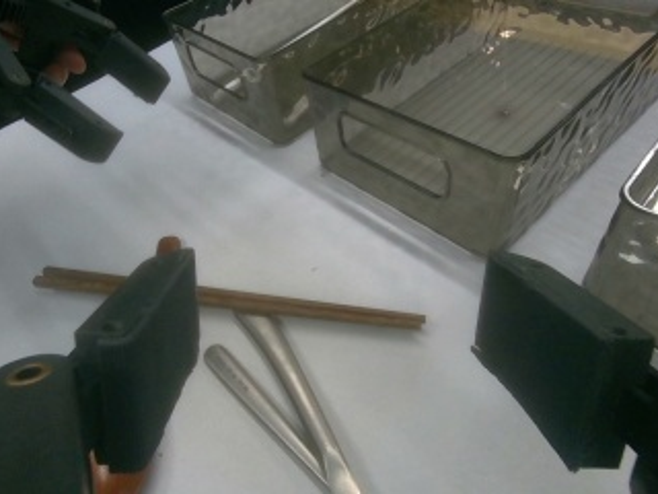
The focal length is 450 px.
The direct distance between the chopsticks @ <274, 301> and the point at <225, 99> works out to 21.5 cm.
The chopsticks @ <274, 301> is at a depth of 25.4 cm.
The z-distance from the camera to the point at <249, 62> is 31.5 cm.
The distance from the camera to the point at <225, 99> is 38.5 cm.
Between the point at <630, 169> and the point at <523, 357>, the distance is 27.3 cm.
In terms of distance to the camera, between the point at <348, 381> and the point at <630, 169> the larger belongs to the point at <630, 169>.
